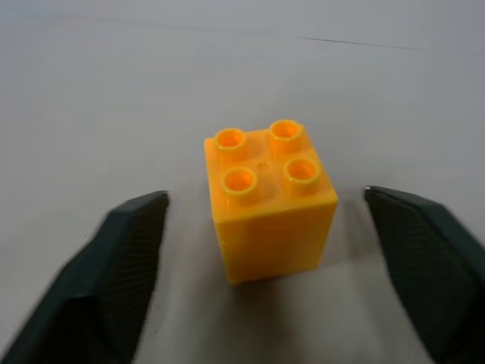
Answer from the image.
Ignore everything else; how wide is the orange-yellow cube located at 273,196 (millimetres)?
32 millimetres
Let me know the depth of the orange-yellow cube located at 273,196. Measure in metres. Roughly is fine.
0.08 metres
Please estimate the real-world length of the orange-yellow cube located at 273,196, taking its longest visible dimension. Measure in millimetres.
48 millimetres
